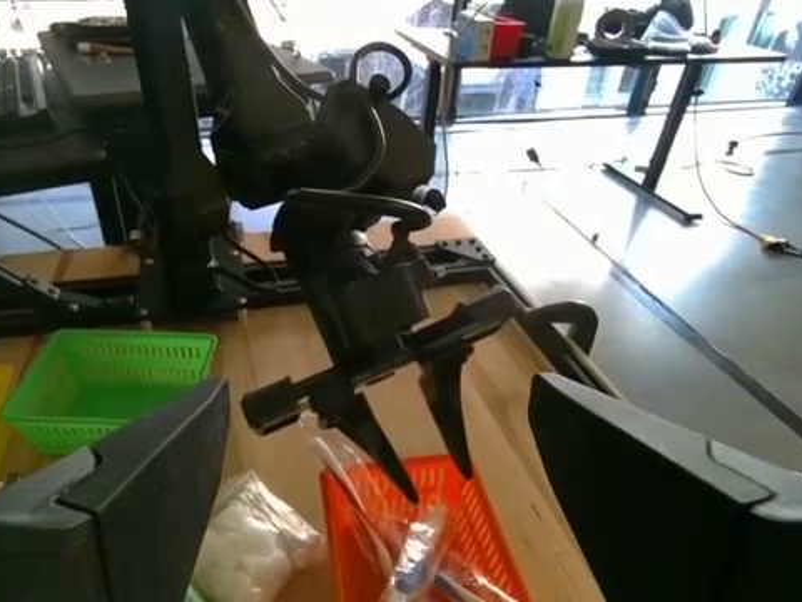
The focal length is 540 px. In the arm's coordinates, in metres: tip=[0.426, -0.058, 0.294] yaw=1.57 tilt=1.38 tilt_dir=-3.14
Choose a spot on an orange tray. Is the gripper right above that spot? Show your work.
Orange tray: at (478, 549)
Spot straight below the gripper: below the image
Error right in the image ~ 0.085 m
Error up in the image ~ 0.139 m
Image right, in the arm's axes = (cos(yaw), sin(yaw)) = (cos(1.57), sin(1.57)) = (0.001, 1.000)
Image up, in the arm's axes = (-sin(yaw), cos(yaw)) = (-1.000, 0.001)
Move = error right * image right + error up * image up = 0.085 * (0.001, 1.000) + 0.139 * (-1.000, 0.001) = (-0.139, 0.085) m
New position = tip + move = (0.426, -0.058) + (-0.139, 0.085) = (0.287, 0.027) m
Length of the move = sqrt((-0.139)**2 + 0.085**2) = 0.163 m
Lined up (within 0.02 m)? 0.163 >= 0.02, so no
